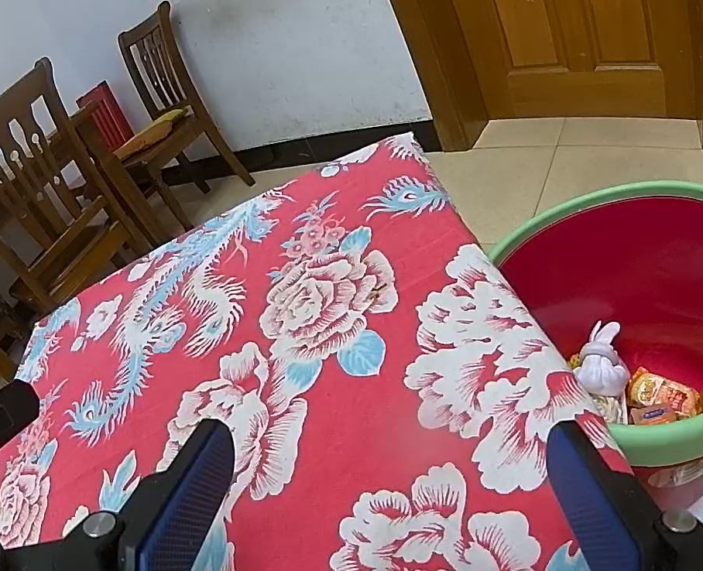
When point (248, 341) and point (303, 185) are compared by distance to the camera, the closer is point (248, 341).
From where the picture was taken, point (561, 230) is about 15.1in away.
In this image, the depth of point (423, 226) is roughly 15.0in.
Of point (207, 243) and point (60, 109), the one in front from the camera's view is point (207, 243).
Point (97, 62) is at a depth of 81.8in.
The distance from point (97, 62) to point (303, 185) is 90.4in.
